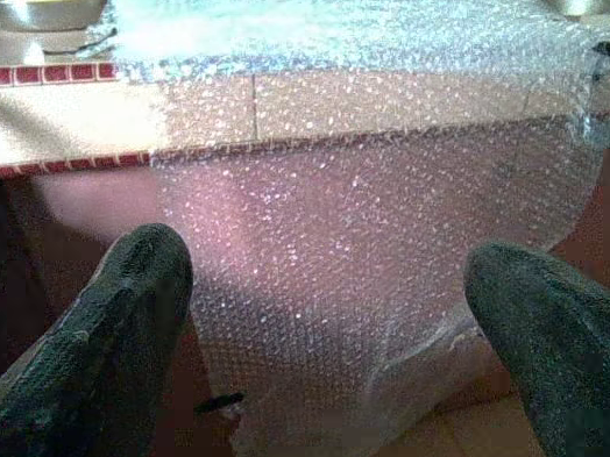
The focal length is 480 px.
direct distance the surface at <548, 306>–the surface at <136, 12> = 44 cm
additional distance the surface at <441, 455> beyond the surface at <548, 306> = 78 cm
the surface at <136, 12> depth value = 42 cm
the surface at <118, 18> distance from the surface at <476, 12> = 34 cm
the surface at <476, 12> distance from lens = 47 cm
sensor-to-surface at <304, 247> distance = 47 cm
